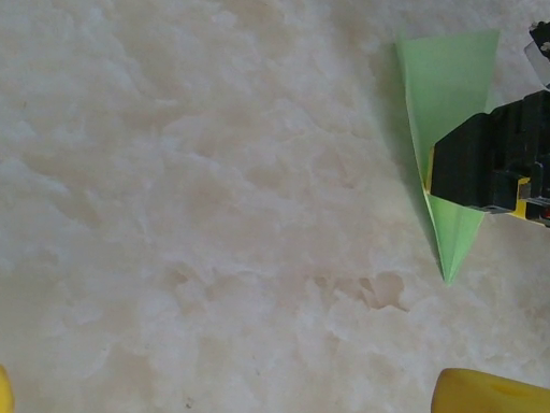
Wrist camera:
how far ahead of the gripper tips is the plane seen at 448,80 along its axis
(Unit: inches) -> 12.7 inches
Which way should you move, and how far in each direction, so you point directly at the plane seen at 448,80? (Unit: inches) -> right: 7.8 inches, then up: 1.2 inches
